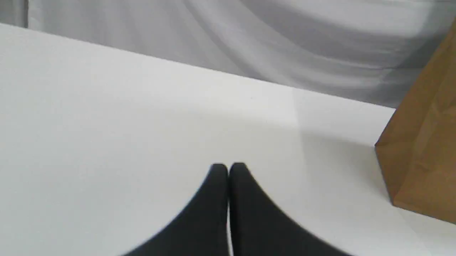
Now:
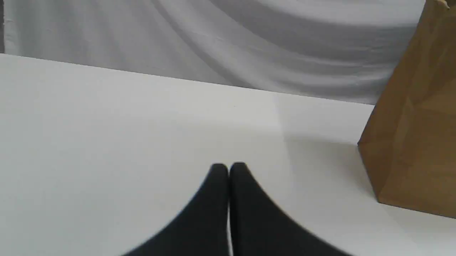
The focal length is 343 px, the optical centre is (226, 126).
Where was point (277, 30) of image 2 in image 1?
[298, 25]
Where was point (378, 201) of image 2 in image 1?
[392, 204]
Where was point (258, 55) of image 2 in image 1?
[276, 48]
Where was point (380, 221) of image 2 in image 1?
[394, 225]
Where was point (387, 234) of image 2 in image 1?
[400, 238]
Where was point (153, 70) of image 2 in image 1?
[169, 56]
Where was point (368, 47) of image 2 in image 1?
[389, 48]
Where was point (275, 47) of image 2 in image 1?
[294, 42]
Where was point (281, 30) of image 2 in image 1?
[302, 25]
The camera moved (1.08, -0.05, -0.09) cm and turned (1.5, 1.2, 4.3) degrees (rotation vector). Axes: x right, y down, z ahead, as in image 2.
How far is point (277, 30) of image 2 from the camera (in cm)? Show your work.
Match in image 1: (298, 25)
Lens distortion: small
Without the rotation = (298, 25) rotated by (-1.5, -1.2, -4.3) degrees = (283, 30)
Parallax in x = 283 − 277 = 6 px, too small to triangulate
Depth by eye ≈ 63.2 cm
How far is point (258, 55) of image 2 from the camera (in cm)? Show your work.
Match in image 1: (276, 48)
Lens distortion: small
Without the rotation = (276, 48) rotated by (-1.5, -1.2, -4.3) degrees = (263, 54)
Parallax in x = 263 − 258 = 5 px, too small to triangulate
Depth by eye ≈ 66.1 cm
